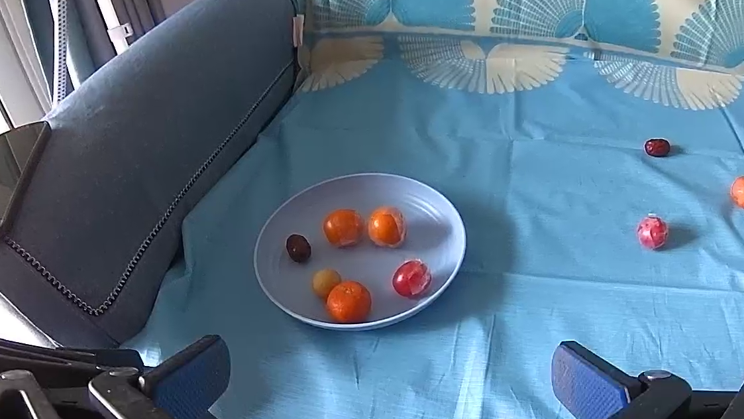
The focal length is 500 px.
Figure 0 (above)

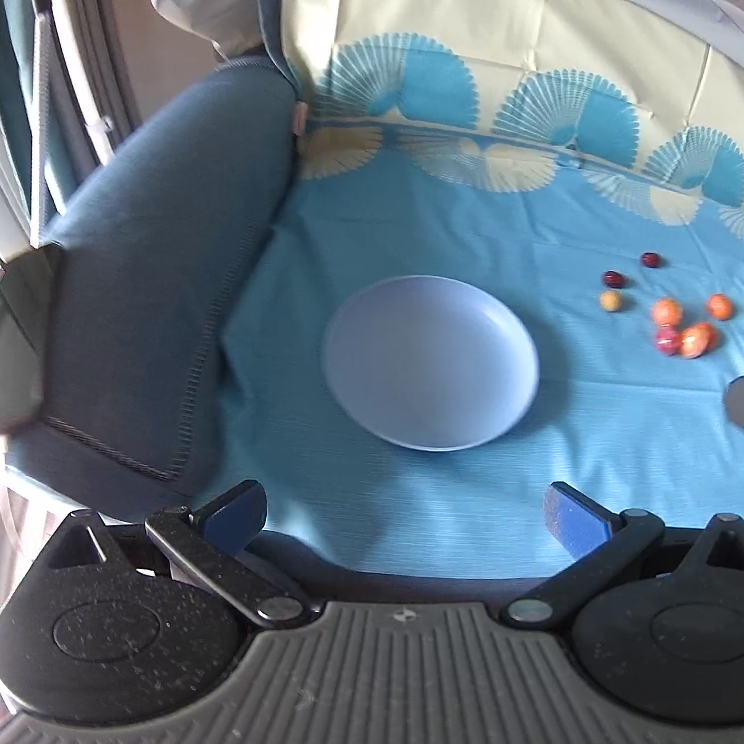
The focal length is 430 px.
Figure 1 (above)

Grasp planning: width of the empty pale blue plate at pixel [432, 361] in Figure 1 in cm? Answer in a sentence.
The real width of the empty pale blue plate at pixel [432, 361] in Figure 1 is roughly 20.1 cm.
